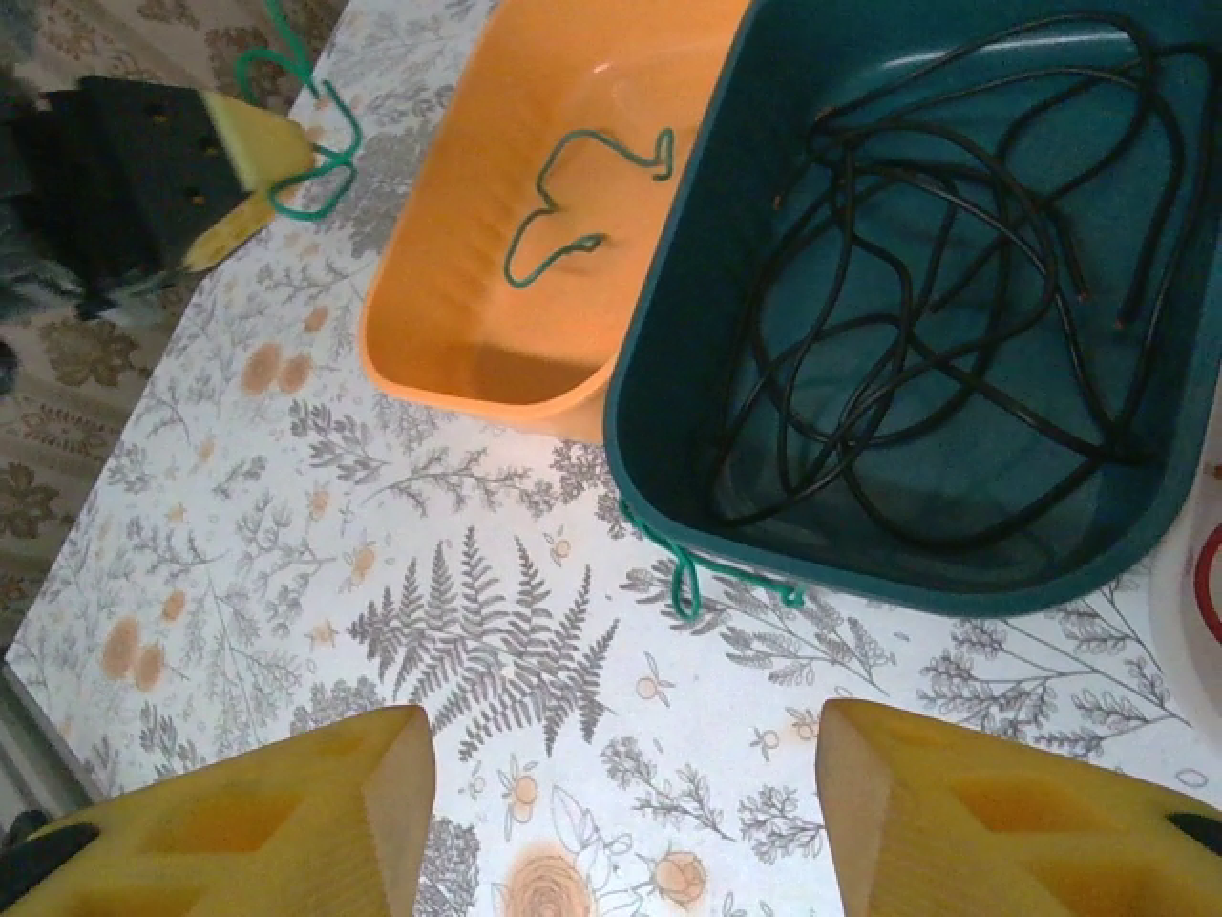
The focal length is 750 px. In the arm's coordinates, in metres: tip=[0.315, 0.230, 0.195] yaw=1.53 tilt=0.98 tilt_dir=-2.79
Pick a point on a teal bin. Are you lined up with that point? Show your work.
Teal bin: pixel (804, 56)
Going straight down, the gripper lands at: (903, 775)
Offset right in the image: about 0.016 m, ignoring height (the point only appears left of the landing spot because of the viewpoint)
Offset up in the image: about 0.269 m
Image right, in the arm's axes = (cos(yaw), sin(yaw)) = (cos(1.53), sin(1.53)) = (0.041, 0.999)
Image up, in the arm's axes = (-sin(yaw), cos(yaw)) = (-0.999, 0.041)
Move = offset right * image right + offset up * image up = 0.016 * (0.041, 0.999) + 0.269 * (-0.999, 0.041) = (-0.268, 0.027) m
Goal = tip + move = (0.315, 0.230) + (-0.268, 0.027) = (0.047, 0.257) m
Distance to move = sqrt((-0.268)^2 + 0.027^2) = 0.269 m
Lined up (within 0.02 m)? 0.269 >= 0.02, so no
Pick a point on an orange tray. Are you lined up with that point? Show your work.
Orange tray: pixel (455, 339)
Going straight down, the gripper lands at: (903, 775)
Offset right in the image: about -0.185 m
Offset up in the image: about 0.216 m
Image right, in the arm's axes = (cos(yaw), sin(yaw)) = (cos(1.53), sin(1.53)) = (0.041, 0.999)
Image up, in the arm's axes = (-sin(yaw), cos(yaw)) = (-0.999, 0.041)
Move = offset right * image right + offset up * image up = -0.185 * (0.041, 0.999) + 0.216 * (-0.999, 0.041) = (-0.223, -0.176) m
Goal = tip + move = (0.315, 0.230) + (-0.223, -0.176) = (0.092, 0.054) m
Distance to move = sqrt((-0.223)^2 + (-0.176)^2) = 0.284 m
Lined up (within 0.02 m)? 0.284 >= 0.02, so no
